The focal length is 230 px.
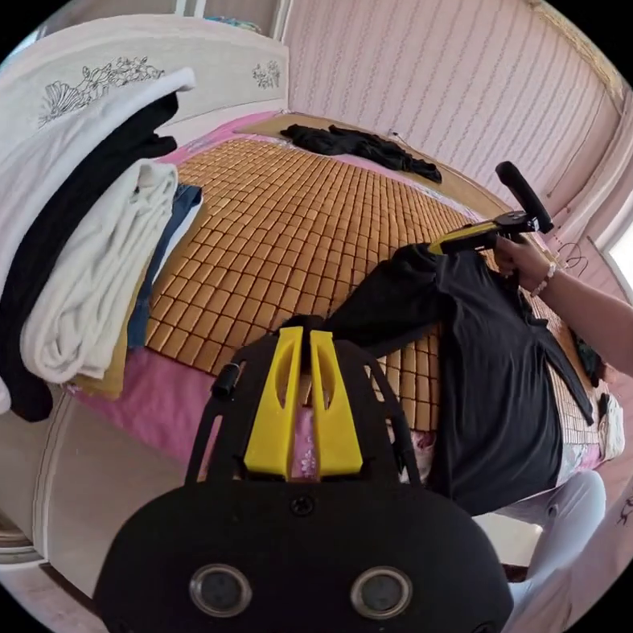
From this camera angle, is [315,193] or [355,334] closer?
[355,334]

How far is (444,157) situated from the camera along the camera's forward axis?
1.394 metres

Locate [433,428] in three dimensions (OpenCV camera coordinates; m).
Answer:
(0.189, 0.176, 0.307)

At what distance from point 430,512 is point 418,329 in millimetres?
396

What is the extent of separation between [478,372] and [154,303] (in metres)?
0.627

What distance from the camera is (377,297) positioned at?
1.383ft

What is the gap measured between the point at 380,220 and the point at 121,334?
25.79 inches

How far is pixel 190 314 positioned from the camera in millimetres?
328

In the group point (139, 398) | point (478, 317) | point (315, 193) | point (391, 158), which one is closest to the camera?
point (139, 398)

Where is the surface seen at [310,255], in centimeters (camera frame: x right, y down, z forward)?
(-1.3, -12.6, 45.8)

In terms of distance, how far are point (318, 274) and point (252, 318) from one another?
0.512ft

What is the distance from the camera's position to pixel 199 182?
1.796 ft

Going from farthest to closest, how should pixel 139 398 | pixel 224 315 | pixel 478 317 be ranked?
pixel 478 317 > pixel 224 315 > pixel 139 398

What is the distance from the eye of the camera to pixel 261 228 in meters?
0.477

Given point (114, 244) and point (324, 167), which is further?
point (324, 167)

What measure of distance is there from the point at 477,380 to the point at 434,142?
6.125 ft

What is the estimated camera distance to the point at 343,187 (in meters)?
0.690

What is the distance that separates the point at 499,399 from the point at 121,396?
67.9 centimetres

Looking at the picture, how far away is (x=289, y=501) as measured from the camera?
4.5cm

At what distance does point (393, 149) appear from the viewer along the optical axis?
39.26 inches

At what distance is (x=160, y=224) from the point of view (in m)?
0.272

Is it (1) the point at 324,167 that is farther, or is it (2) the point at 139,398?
(1) the point at 324,167

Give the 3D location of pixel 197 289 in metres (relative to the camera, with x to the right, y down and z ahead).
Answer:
(-0.205, -0.048, 0.358)
